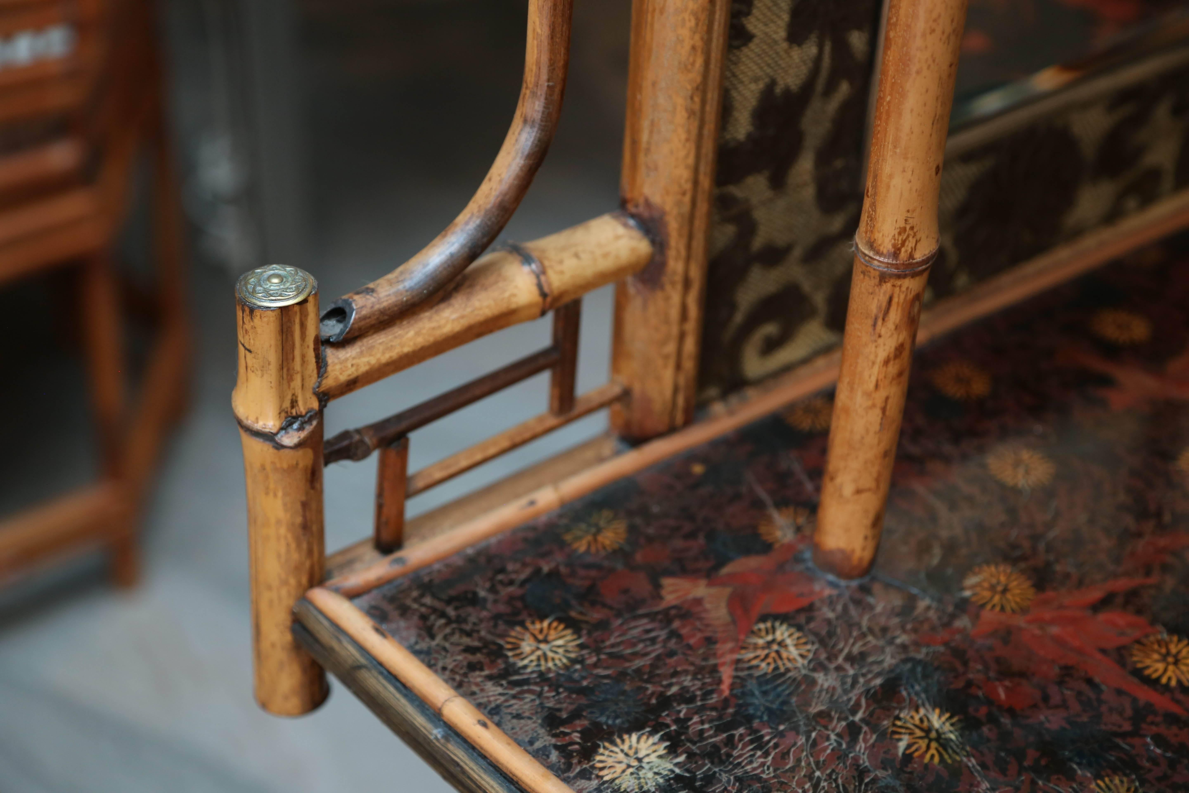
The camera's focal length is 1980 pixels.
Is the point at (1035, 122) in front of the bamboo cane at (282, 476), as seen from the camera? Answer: no
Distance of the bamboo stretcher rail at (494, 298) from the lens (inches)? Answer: The bamboo stretcher rail at (494, 298) sits about 29.1 inches away.
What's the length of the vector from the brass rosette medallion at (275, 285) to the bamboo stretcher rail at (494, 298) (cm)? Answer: Straight line: 9.4 centimeters.
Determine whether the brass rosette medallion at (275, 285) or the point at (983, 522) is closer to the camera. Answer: The brass rosette medallion at (275, 285), I think.
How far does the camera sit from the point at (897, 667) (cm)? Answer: It's 73.6 centimeters away.
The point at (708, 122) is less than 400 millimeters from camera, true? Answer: no
